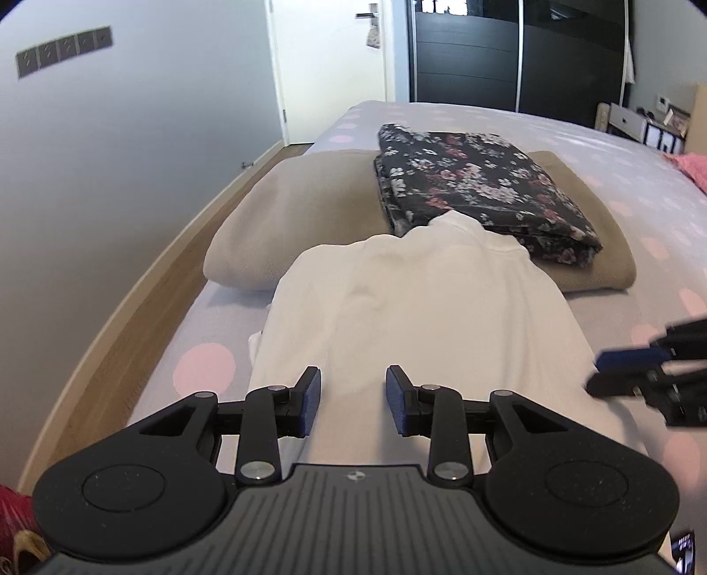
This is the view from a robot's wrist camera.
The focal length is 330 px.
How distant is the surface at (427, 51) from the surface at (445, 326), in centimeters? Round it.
228
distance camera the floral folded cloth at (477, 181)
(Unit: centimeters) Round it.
33
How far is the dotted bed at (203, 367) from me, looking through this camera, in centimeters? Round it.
30
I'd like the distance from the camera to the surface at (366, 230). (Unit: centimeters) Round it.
34
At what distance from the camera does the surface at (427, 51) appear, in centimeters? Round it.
172
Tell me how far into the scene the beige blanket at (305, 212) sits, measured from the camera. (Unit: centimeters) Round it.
38
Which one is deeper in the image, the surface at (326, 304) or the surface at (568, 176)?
surface at (568, 176)
